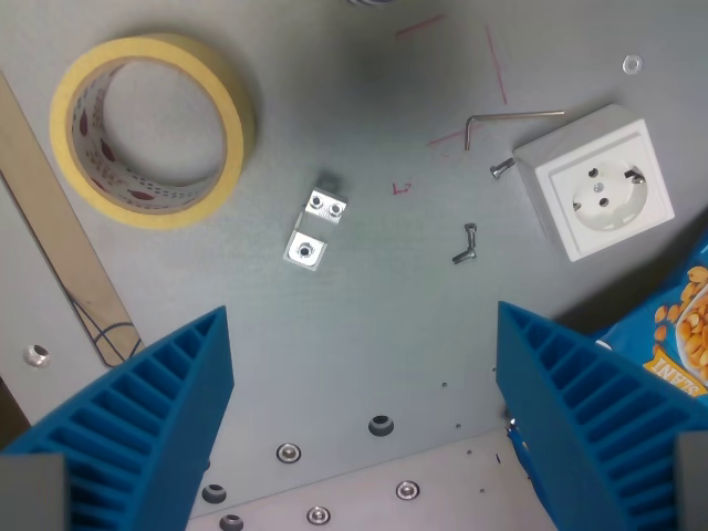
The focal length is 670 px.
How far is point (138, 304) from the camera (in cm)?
43.6
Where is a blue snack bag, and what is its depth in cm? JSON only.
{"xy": [680, 332], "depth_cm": 40.3}
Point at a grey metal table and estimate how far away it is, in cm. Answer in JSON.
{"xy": [365, 321], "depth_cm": 44.0}
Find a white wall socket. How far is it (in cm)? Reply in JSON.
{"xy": [595, 180], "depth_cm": 36.2}
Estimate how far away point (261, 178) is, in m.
0.404
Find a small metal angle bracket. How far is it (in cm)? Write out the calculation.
Position in the image: (315, 230)
Endpoints: (297, 221), (327, 235)
Size in the image = √((327 - 297)² + (235 - 221)²) = 33 px
True size ≈ 1.9 cm
Depth = focal length · true size / size in the image = 670 · 1.9 / 33 = 38.6 cm
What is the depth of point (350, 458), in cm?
48.1
